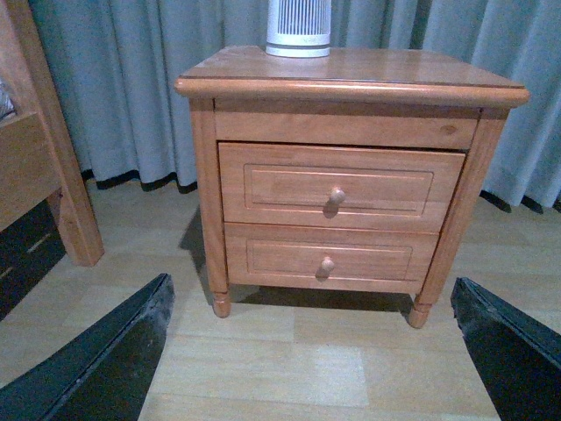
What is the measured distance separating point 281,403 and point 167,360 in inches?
8.83

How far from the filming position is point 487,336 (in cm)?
8.6

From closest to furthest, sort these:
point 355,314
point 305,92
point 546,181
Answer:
point 305,92 < point 355,314 < point 546,181

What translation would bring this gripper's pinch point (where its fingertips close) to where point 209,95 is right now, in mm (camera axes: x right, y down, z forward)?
(-98, -173, 339)

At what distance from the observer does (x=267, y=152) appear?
1.592 ft

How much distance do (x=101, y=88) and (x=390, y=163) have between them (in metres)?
0.91

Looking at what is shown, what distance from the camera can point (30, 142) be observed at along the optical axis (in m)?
0.64

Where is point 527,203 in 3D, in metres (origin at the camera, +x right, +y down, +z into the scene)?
(0.834, -0.039, 1.170)

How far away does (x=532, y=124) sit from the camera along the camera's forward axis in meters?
0.98

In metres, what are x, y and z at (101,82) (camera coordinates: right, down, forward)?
(-0.520, -0.385, 1.008)

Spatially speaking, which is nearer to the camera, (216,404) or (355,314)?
(216,404)

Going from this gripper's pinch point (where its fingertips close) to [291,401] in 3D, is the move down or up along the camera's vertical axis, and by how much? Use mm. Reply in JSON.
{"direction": "down", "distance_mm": 289}

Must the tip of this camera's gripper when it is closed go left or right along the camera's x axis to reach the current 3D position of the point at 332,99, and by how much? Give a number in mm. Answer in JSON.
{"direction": "right", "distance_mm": 56}

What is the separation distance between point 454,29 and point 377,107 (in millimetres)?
616

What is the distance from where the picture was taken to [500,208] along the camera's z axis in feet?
3.74

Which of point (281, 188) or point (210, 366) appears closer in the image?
point (281, 188)

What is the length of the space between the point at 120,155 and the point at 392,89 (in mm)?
993

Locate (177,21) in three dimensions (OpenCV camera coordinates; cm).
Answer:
(-26.1, -49.3, 88.3)

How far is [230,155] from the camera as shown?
0.49m

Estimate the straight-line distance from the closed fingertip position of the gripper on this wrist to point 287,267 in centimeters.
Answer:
50.7

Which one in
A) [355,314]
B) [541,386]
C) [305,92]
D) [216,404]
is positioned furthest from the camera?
[355,314]

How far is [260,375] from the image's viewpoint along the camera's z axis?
619 millimetres

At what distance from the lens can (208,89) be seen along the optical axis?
1.437 feet

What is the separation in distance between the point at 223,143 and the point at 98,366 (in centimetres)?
43.9

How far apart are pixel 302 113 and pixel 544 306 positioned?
73.3cm

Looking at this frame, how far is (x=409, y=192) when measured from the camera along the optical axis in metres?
0.51

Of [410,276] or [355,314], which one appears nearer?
[410,276]
